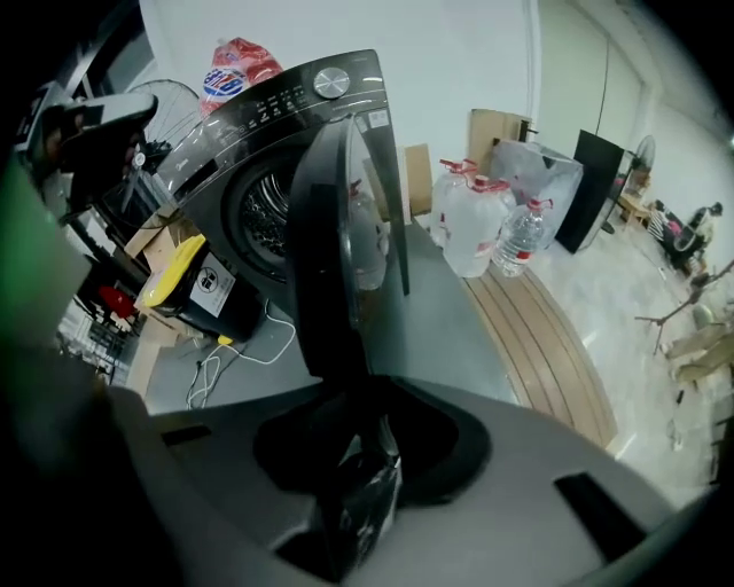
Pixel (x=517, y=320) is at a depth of 74.1 centimeters.
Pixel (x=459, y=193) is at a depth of 68.0 centimeters.
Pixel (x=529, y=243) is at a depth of 76.0 centimeters.
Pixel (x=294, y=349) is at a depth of 81.5 centimeters.
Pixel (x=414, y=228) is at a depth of 112.1 centimeters.
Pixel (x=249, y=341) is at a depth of 87.9 centimeters.
